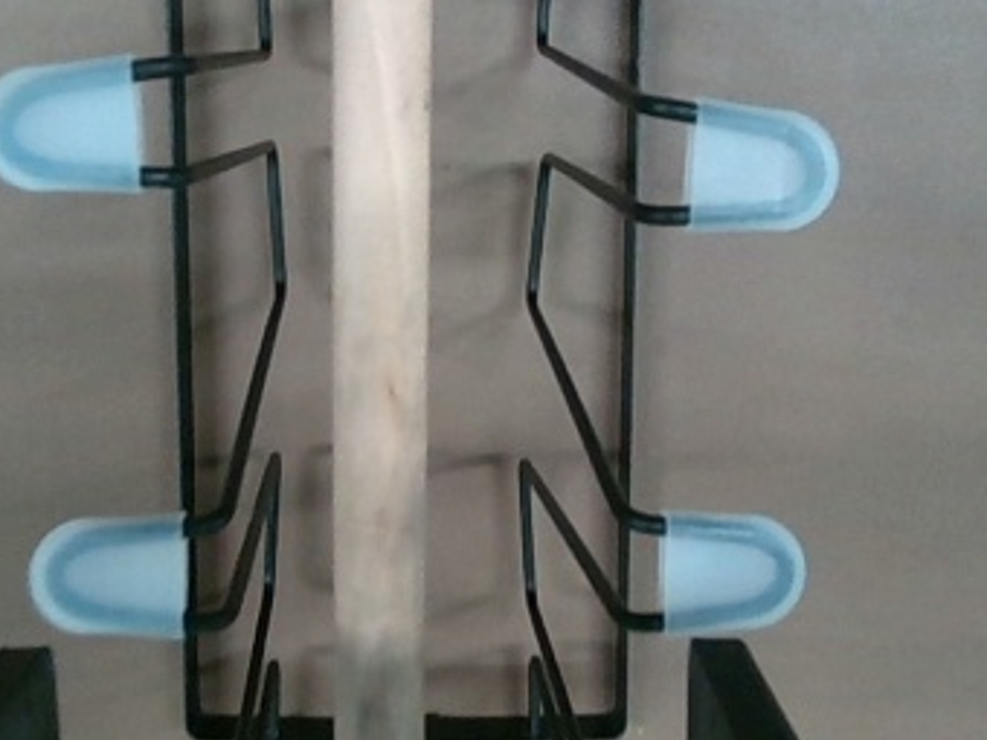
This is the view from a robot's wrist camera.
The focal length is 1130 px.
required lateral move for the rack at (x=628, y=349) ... right
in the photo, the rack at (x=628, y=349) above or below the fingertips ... above
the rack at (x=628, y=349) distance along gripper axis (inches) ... 6.6
